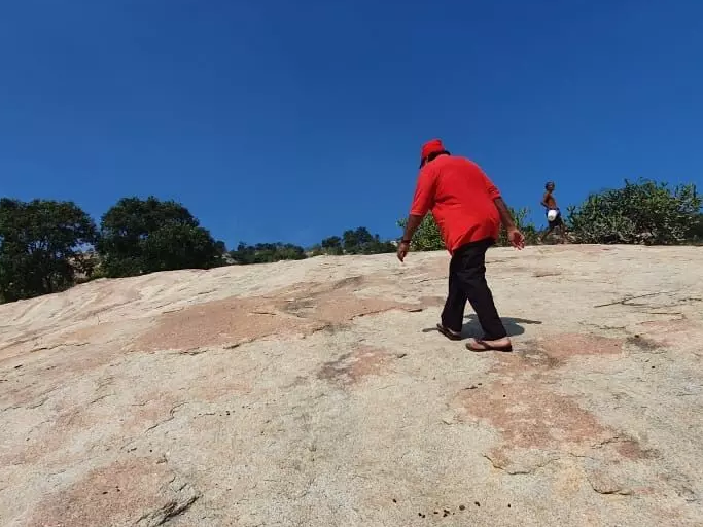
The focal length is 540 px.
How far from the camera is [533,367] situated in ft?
12.1

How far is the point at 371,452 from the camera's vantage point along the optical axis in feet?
9.37

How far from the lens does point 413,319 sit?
5.18 meters

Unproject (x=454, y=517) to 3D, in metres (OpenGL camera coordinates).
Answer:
(0.45, -1.13, -2.30)

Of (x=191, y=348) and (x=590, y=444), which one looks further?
(x=191, y=348)

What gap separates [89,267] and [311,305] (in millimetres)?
29025

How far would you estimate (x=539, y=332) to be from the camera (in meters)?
4.46

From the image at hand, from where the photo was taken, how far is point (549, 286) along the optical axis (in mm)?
6334

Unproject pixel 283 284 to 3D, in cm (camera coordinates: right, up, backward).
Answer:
(-99, -33, -774)

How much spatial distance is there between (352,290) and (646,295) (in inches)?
126

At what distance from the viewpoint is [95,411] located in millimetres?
3706

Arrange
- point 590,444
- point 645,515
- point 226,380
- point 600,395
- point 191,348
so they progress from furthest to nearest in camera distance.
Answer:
1. point 191,348
2. point 226,380
3. point 600,395
4. point 590,444
5. point 645,515

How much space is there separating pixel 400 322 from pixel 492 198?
1.44m

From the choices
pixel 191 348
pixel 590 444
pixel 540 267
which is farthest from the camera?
pixel 540 267

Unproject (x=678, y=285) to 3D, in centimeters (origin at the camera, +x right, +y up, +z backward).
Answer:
(342, -25, -566)

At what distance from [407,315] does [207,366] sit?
2.03 m

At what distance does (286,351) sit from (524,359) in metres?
1.93

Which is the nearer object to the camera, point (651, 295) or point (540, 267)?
point (651, 295)

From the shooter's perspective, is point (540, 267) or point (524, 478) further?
point (540, 267)

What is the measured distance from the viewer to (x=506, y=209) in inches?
182

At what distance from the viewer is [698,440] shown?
8.70 ft

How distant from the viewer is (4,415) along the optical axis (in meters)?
3.86

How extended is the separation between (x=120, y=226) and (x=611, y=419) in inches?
1275
